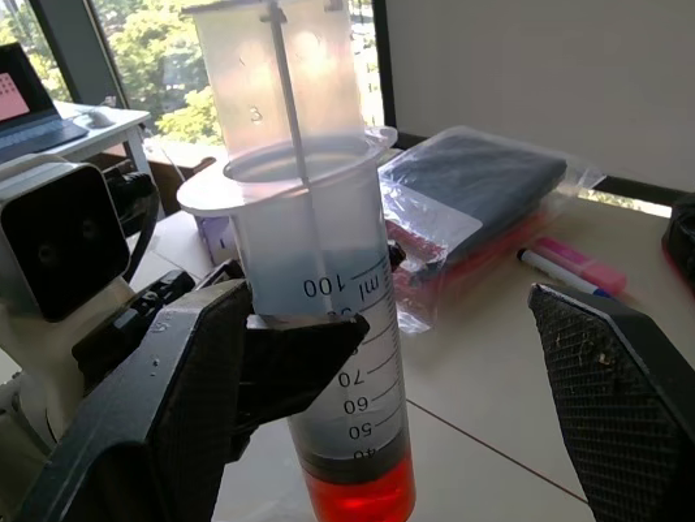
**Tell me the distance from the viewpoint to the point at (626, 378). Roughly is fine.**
About 7 cm.

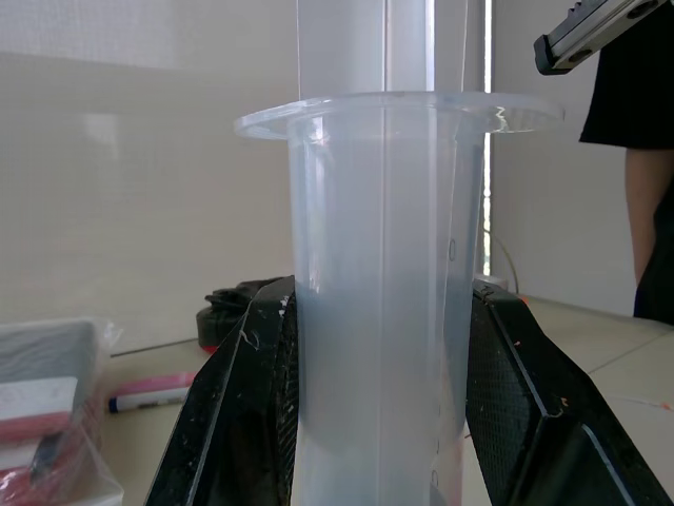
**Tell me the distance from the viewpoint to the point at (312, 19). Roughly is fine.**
About 8 cm.

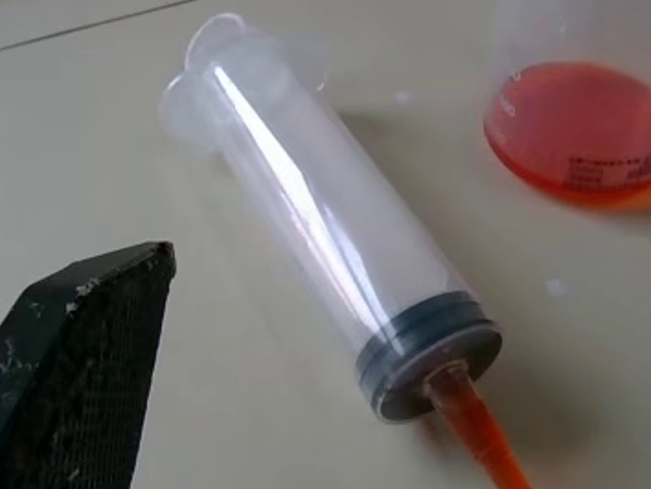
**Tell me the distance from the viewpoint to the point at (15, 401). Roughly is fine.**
About 6 cm.

